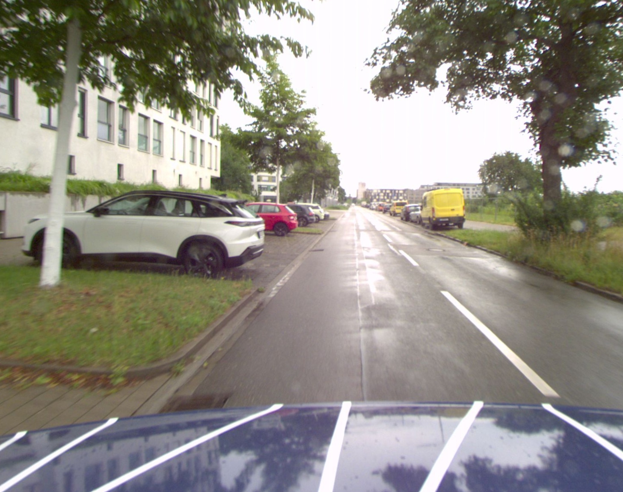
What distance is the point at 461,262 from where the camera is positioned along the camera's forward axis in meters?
10.2

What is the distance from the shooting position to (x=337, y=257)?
11872mm

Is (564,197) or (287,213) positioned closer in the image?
(564,197)

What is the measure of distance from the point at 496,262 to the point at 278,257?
20.4 ft

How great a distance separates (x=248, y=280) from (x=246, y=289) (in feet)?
5.65

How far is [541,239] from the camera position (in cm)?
1024

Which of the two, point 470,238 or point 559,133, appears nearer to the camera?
point 559,133

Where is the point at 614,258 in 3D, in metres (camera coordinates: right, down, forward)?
(6.61, 0.29, 7.92)

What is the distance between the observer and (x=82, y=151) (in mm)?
19351

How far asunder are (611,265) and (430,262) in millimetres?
3993

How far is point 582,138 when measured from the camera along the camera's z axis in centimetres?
963

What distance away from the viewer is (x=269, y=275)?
30.1ft

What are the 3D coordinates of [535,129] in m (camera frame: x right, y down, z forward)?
(7.00, -3.59, 11.18)

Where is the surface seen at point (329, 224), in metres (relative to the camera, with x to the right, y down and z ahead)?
(1.54, -1.60, 29.01)

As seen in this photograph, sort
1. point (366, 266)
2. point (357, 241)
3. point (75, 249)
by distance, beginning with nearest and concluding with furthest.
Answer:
point (75, 249) → point (366, 266) → point (357, 241)

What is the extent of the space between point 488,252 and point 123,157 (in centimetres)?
1996

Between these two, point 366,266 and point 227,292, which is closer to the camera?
point 227,292

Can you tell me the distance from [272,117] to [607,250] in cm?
1637

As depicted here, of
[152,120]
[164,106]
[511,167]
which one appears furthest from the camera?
[511,167]

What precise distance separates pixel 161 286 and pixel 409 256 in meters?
6.67

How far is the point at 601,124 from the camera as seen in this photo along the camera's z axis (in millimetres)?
9463

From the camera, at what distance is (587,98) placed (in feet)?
31.4

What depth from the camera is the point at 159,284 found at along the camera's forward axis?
7401mm
